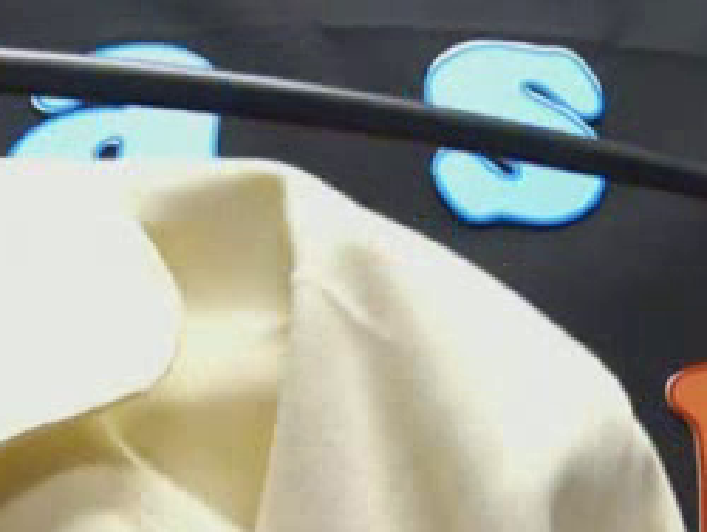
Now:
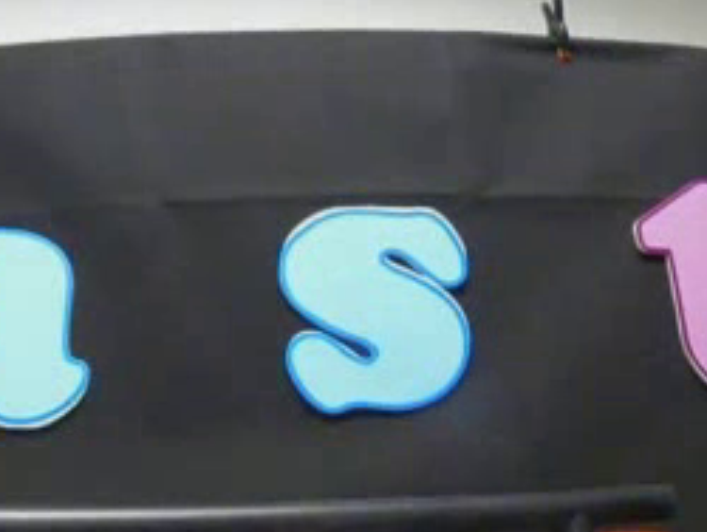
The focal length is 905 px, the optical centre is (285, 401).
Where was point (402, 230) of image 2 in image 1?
[541, 65]
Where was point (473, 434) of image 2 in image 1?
[607, 255]
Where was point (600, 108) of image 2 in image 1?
out of view
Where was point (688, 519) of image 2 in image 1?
out of view
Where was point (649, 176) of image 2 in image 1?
out of view
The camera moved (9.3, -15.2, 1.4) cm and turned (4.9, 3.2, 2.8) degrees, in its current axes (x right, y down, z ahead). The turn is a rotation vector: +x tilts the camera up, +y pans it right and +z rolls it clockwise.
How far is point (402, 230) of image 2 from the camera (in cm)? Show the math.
Match in image 1: (541, 65)
Lens distortion: too large to triangulate
Estimated depth ≈ 101.0 cm
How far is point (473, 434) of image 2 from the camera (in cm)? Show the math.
Match in image 1: (607, 255)
Lens distortion: too large to triangulate
Estimated depth ≈ 91.7 cm
